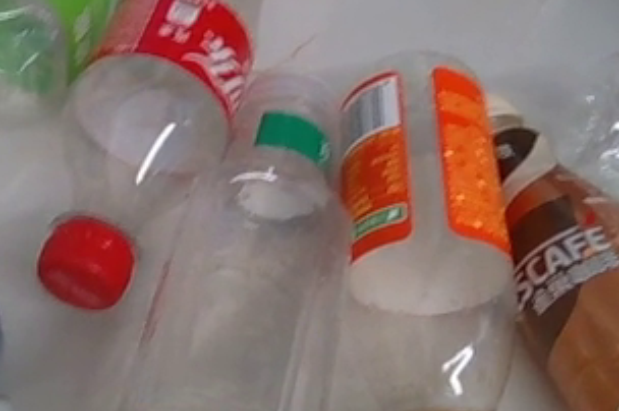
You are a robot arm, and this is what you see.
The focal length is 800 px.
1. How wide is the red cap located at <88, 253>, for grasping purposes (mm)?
approximately 29 mm
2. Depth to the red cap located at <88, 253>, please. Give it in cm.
approximately 25.4 cm
